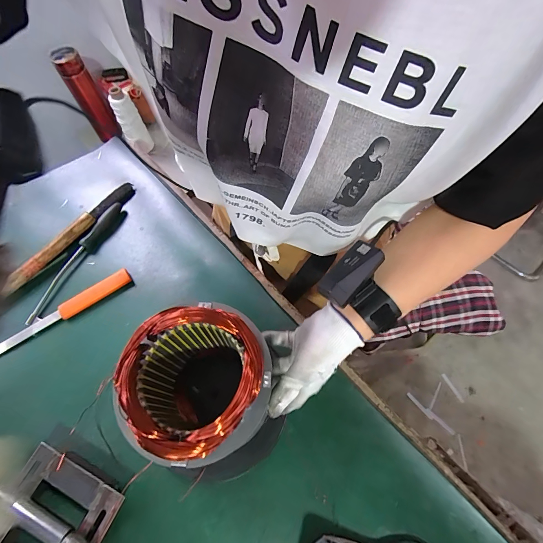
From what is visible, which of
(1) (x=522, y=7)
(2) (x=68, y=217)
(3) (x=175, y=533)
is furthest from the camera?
(2) (x=68, y=217)

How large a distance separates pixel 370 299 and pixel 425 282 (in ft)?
0.18

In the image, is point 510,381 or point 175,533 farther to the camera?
point 510,381

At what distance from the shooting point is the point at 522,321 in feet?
4.25

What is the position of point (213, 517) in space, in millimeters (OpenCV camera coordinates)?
(-72, 304, 381)

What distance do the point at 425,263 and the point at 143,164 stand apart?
58.7cm

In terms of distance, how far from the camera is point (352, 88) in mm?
179

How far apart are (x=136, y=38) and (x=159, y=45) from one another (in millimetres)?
30

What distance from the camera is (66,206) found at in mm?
618

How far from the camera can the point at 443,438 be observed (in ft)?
3.62

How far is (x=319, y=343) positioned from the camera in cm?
31.9

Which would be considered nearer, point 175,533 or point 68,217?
point 175,533

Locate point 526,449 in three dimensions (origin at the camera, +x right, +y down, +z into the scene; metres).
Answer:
(0.921, 0.644, 1.110)

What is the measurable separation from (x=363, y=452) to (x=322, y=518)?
0.09 m

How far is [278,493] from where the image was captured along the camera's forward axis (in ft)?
1.26

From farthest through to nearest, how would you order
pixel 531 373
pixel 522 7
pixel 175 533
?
pixel 531 373 > pixel 175 533 > pixel 522 7

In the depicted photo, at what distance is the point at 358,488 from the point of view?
379 millimetres

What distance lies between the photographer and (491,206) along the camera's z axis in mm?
261

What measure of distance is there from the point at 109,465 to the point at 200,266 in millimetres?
311

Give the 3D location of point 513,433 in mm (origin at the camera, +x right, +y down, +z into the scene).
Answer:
(900, 602, 1145)

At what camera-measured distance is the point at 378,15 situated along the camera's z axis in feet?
0.53

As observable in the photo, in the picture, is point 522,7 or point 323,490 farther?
point 323,490

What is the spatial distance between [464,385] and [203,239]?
1.19 m
